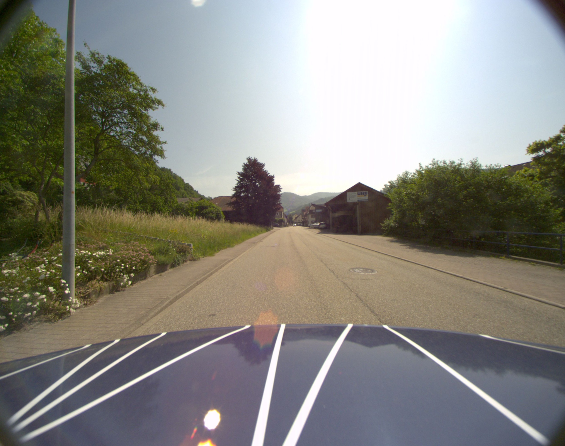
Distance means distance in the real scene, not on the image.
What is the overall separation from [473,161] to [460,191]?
5.95 feet

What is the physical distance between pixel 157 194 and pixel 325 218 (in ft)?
114

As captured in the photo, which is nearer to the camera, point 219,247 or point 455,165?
point 219,247

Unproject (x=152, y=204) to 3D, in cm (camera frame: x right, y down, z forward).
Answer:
(-1457, -231, 2196)

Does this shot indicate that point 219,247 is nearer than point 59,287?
No

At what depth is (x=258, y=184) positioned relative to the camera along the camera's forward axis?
3939cm

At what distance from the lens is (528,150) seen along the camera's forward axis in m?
21.5

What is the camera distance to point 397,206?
18233mm

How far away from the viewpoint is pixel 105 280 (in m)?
4.30

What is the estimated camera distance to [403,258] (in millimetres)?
9111

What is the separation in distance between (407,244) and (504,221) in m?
5.24

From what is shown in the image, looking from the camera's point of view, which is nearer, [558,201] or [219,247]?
[219,247]

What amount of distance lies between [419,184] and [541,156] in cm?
1799

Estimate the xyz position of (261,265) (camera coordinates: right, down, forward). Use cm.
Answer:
(-91, 162, 805)

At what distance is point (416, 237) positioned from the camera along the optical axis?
17484 millimetres

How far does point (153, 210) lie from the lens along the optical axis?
67.5ft

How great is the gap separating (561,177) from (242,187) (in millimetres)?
40673

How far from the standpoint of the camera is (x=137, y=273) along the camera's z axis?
4.88m

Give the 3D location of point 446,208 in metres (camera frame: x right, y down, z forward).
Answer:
(9.43, -0.99, 11.48)

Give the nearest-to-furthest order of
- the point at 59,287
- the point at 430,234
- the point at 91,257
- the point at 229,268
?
1. the point at 59,287
2. the point at 91,257
3. the point at 229,268
4. the point at 430,234

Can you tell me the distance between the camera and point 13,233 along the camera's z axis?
7.70m

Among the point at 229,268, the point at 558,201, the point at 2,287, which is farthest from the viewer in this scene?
the point at 558,201

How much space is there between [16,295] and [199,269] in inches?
158
